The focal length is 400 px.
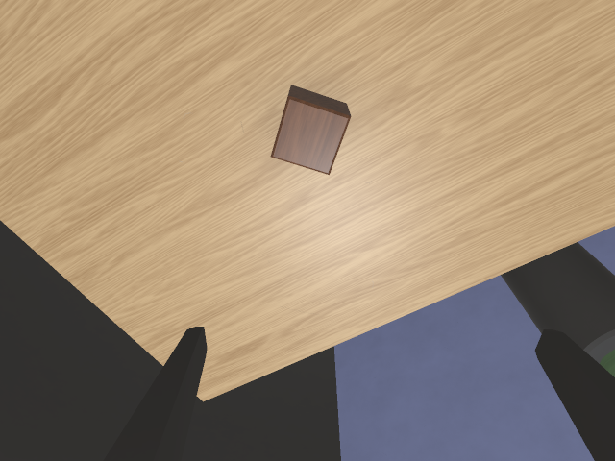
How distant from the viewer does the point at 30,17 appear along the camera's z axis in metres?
0.235

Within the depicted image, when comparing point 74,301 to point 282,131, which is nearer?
point 282,131

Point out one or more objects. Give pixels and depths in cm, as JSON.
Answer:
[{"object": "cube", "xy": [310, 130], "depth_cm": 22.9}]

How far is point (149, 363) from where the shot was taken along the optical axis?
1.612 meters

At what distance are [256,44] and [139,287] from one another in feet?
0.708

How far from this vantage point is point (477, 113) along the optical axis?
0.260m

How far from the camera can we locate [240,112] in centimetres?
26.1

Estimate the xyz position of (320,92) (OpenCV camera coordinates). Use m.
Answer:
(0.008, -0.088, 0.254)

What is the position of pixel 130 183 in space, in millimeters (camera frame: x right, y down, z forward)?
(-128, -34, 287)

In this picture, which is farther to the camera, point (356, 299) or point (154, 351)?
point (154, 351)

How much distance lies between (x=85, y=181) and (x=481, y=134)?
28.0 centimetres

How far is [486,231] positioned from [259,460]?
6.609 feet

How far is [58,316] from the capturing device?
149.3 centimetres

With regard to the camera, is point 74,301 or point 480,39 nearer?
point 480,39

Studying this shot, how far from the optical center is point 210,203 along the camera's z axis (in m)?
0.294

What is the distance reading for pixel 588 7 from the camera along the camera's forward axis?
9.02 inches

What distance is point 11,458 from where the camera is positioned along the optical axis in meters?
1.954

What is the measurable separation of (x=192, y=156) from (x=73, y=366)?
1.721m
